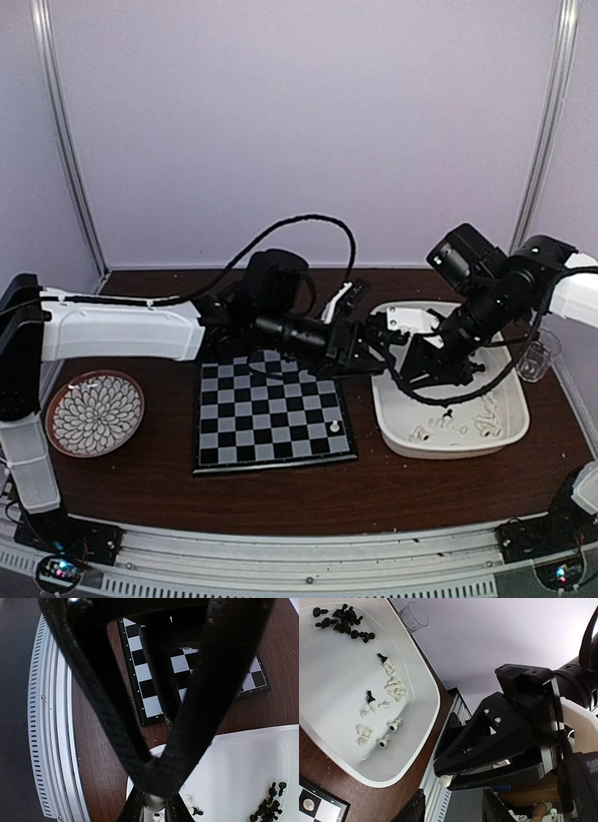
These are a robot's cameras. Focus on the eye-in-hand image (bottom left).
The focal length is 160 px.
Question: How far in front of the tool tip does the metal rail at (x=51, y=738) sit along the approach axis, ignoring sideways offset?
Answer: Still 16.9cm.

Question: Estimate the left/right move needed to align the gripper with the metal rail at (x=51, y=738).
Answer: Around 21.1cm left.

